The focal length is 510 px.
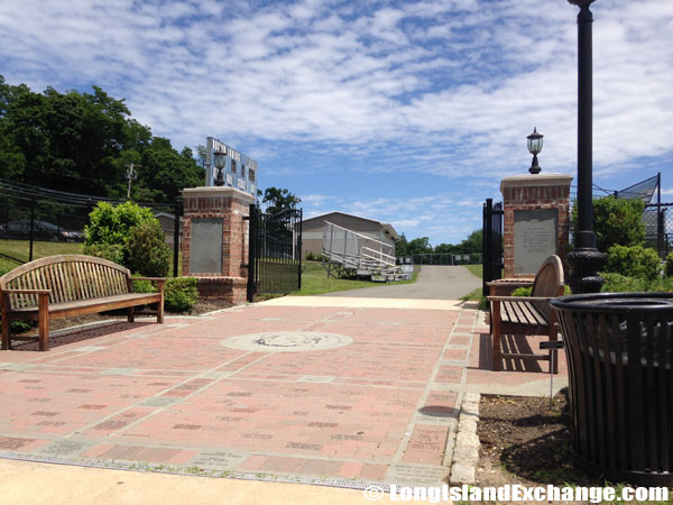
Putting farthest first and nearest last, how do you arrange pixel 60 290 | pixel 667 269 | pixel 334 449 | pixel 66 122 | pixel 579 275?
pixel 66 122, pixel 667 269, pixel 60 290, pixel 579 275, pixel 334 449

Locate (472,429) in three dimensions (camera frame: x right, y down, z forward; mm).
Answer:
(927, 1202, 3461)

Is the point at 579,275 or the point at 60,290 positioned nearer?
the point at 579,275

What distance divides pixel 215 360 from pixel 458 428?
3.28 m

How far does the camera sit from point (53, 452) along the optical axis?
123 inches

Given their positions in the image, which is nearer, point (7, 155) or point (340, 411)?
point (340, 411)

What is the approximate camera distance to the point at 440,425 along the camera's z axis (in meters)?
3.63

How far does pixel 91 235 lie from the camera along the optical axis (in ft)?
34.5

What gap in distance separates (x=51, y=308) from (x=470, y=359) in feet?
17.3

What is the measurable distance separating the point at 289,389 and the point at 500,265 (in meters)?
7.75

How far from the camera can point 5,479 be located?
2.76m

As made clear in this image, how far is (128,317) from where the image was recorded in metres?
9.05

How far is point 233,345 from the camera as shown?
688 cm

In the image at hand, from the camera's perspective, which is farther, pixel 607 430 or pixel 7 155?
pixel 7 155

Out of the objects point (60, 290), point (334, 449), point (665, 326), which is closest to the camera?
point (665, 326)

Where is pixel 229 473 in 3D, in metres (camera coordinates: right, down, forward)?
(-0.60, 1.23, 2.84)

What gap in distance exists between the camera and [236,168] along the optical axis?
48.0ft

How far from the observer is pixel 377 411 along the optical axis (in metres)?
4.00

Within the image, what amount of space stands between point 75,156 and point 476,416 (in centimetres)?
5962

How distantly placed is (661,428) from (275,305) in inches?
385

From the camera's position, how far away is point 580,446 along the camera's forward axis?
2.83 m

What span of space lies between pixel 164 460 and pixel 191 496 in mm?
520

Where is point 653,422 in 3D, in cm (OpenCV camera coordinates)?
(158, 85, 254)
